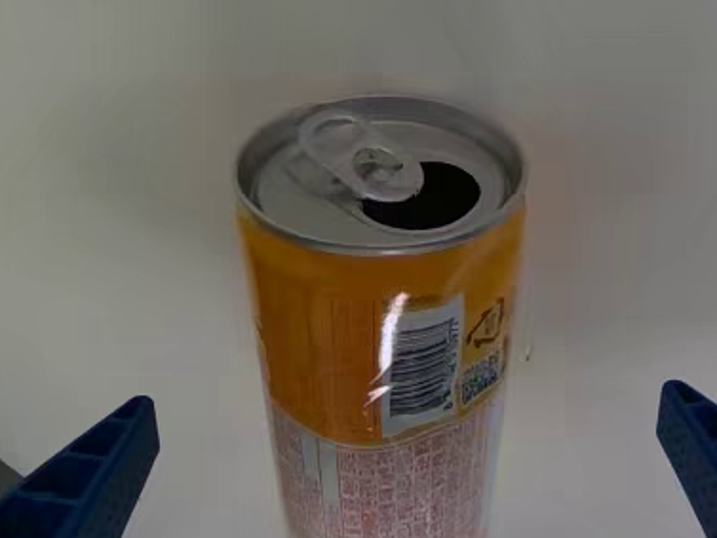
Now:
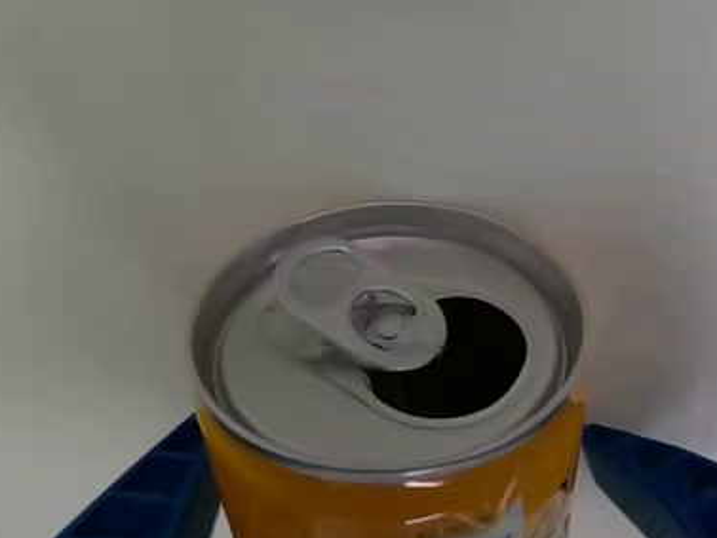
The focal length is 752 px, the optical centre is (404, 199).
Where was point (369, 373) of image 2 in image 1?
[363, 202]
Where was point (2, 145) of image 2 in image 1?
[98, 36]
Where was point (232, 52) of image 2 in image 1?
out of view
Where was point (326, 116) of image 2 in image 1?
[349, 22]
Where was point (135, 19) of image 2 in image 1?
out of view
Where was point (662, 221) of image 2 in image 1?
[600, 118]
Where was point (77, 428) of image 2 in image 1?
[134, 285]
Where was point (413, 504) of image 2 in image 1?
[382, 280]
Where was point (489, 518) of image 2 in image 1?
[437, 302]
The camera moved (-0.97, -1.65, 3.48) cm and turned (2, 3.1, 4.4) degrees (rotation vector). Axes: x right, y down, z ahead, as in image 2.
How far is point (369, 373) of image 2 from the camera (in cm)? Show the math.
In image 1: (363, 202)
Lens distortion: small
With the camera's turn undone = (363, 202) rotated by (-2, -3.1, -4.4) degrees = (323, 233)
Parallax in y = 233 - 373 = -140 px
Pixels from centre = 233 - 199 = 34 px
Depth = (focal length * move down - pixels from centre * move ahead) / parallax = (752 * (-1.65) - 34 * 3.48) / (-140) = (-1240.8 - 118.32) / (-140) = -1359.12 / (-140) = 9.7 cm
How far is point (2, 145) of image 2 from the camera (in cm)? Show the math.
In image 1: (98, 36)
Lens distortion: small
With the camera's turn undone = (98, 36) rotated by (-2, -3.1, -4.4) degrees = (41, 86)
Parallax in y = 86 - 145 = -59 px
Pixels from centre = 86 - 199 = -113 px
Depth = (focal length * move down - pixels from centre * move ahead) / parallax = (752 * (-1.65) - (-113) * 3.48) / (-59) = (-1240.8 - (-393.24)) / (-59) = -847.56 / (-59) = 14.4 cm
